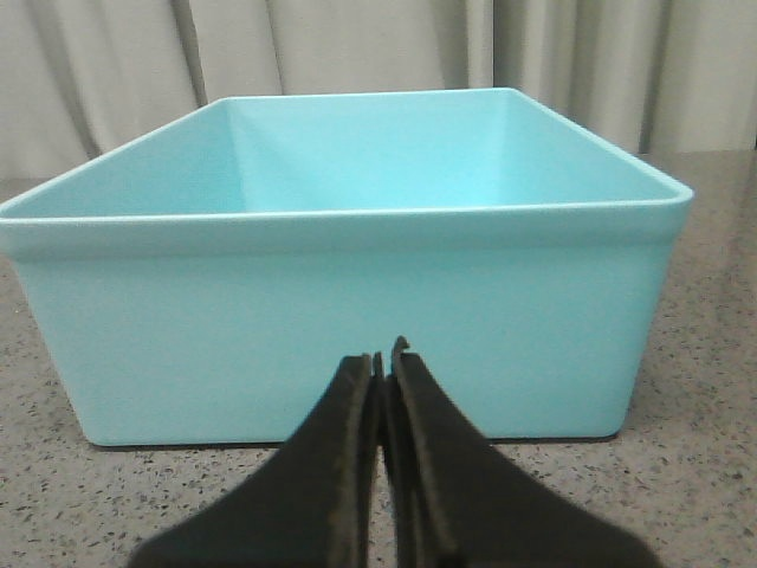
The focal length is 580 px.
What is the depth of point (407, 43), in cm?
63.0
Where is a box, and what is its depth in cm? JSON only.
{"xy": [266, 237], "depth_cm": 19.0}
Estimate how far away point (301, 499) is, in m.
0.07
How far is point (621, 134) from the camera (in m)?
0.69
